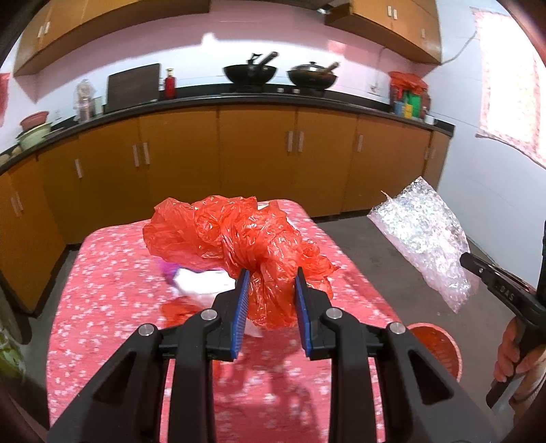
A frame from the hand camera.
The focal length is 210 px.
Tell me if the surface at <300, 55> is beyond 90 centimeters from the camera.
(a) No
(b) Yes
b
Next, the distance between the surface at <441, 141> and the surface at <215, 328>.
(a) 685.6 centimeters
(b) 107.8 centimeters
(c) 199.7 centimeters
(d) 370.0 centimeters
c
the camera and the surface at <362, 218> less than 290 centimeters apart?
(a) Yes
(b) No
a
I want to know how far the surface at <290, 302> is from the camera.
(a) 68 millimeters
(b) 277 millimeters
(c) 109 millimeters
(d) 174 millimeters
c
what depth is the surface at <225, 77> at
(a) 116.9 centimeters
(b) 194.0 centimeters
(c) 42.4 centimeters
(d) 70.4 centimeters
a
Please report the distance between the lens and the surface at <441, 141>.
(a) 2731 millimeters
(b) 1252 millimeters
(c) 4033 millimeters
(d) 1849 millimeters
b
